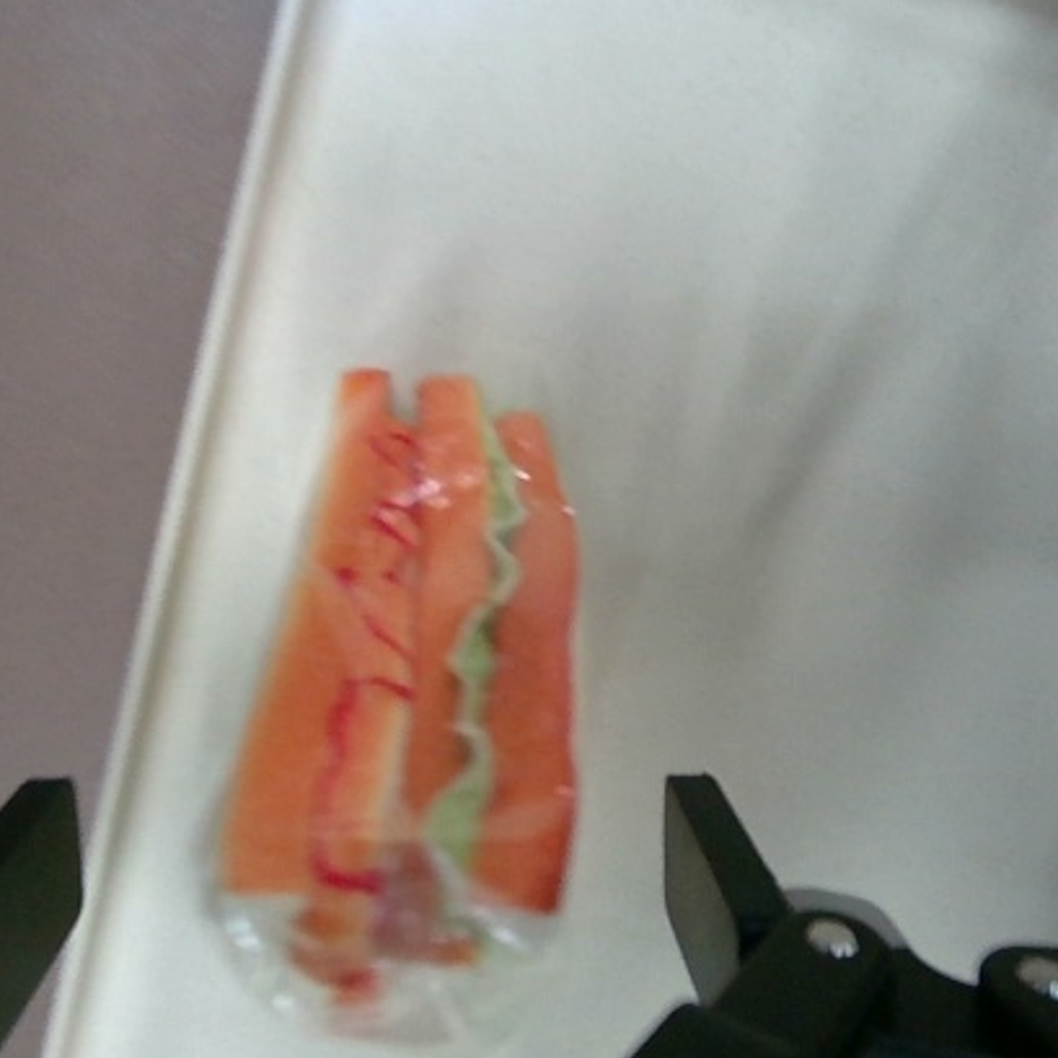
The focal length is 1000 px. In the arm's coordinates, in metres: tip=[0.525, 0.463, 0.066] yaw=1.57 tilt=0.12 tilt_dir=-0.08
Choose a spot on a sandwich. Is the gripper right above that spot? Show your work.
Sandwich: at (420, 676)
Going straight down, the gripper lands at: (380, 786)
Gap right in the image ≈ 0.007 m
Gap up in the image ≈ 0.020 m
Image right, in the arm's axes = (cos(yaw), sin(yaw)) = (cos(1.57), sin(1.57)) = (0.001, 1.000)
Image up, in the arm's axes = (-sin(yaw), cos(yaw)) = (-1.000, 0.001)
Move = gap right × image right + gap up × image up = 0.007 × (0.001, 1.000) + 0.020 × (-1.000, 0.001) = (-0.020, 0.007) m
Target = tip + move = (0.525, 0.463) + (-0.020, 0.007) = (0.505, 0.470) m
Distance to move = √((-0.020)² + 0.007²) = 0.021 m
Lined up (within 0.02 m)? 0.021 ≥ 0.02, so no
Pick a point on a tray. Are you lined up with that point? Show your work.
Tray: at (847, 340)
Going straight down, the gripper lands at: (380, 786)
Gap right in the image ≈ 0.096 m
Gap up in the image ≈ 0.057 m
Image right, in the arm's axes = (cos(yaw), sin(yaw)) = (cos(1.57), sin(1.57)) = (0.001, 1.000)
Image up, in the arm's axes = (-sin(yaw), cos(yaw)) = (-1.000, 0.001)
Move = gap right × image right + gap up × image up = 0.096 × (0.001, 1.000) + 0.057 × (-1.000, 0.001) = (-0.057, 0.096) m
Target = tip + move = (0.525, 0.463) + (-0.057, 0.096) = (0.468, 0.559) m
Distance to move = √((-0.057)² + 0.096²) = 0.112 m
Lined up (within 0.02 m)? 0.112 ≥ 0.02, so no
